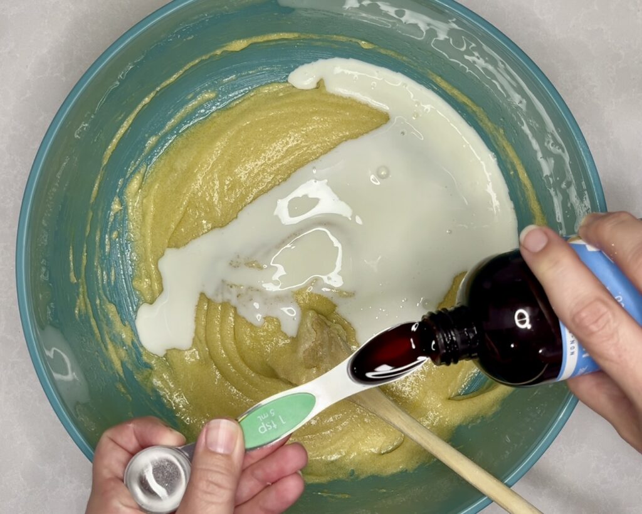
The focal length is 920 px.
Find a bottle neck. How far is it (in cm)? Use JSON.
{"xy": [452, 334], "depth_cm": 40.9}
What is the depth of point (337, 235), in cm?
54.1
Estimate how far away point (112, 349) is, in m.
0.535
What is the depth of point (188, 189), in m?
0.538
